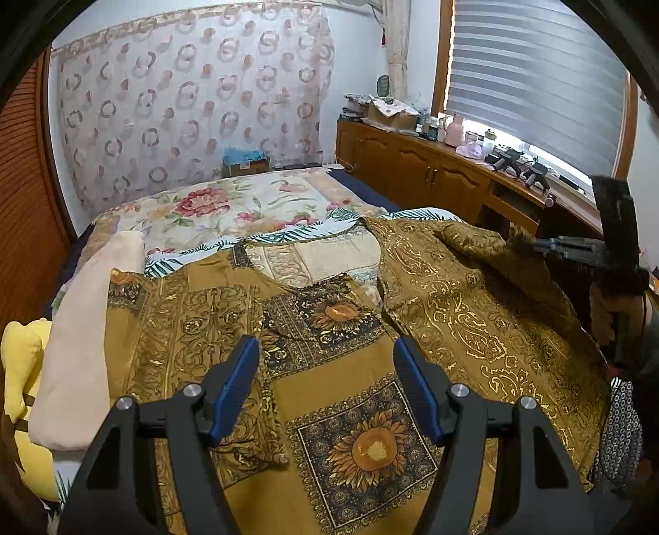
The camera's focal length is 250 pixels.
camera range to the surface at [229, 266] - 11 inches
the surface at [319, 68] z distance from camera - 62 inches
the surface at [480, 187] → the surface at [319, 68] length - 62 inches
distance from camera to the surface at [272, 71] - 57 inches
the surface at [411, 459] z distance from camera - 5 inches
